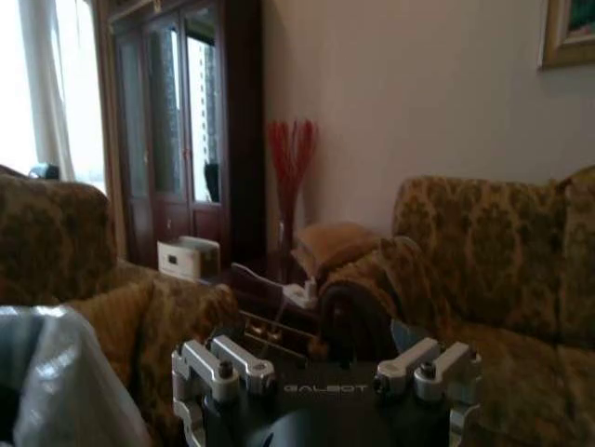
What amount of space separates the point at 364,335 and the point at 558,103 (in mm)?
1300

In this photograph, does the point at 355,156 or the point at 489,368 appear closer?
the point at 489,368

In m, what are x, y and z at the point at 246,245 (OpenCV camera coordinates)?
(-0.421, 0.104, 2.332)

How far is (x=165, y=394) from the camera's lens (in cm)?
86.0

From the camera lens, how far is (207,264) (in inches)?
77.35

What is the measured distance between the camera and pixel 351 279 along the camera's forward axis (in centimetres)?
117.6

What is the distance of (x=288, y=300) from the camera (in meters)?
1.450

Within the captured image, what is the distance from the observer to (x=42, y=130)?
253.0 cm

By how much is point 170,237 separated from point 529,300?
8.128 feet

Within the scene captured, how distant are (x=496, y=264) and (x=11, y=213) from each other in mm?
1902

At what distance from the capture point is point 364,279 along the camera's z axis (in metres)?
1.185

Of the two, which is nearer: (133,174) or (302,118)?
(302,118)

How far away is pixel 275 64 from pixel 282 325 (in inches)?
61.74

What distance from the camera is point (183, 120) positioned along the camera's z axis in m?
2.334

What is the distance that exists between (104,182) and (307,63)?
6.948 ft

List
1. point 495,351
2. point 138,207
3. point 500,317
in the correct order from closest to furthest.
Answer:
point 495,351 < point 500,317 < point 138,207

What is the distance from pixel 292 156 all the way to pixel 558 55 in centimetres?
150.0

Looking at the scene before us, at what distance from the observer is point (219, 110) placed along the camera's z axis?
6.856 ft

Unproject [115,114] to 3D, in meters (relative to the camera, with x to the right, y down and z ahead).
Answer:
(-1.797, -0.819, 2.898)

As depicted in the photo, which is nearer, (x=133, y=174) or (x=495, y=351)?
(x=495, y=351)

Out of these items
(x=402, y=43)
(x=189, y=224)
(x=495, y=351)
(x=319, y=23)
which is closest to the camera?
(x=495, y=351)

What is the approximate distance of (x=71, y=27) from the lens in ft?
8.682

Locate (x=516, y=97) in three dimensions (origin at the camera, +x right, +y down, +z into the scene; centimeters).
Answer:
(110.5, -49.9, 154.3)
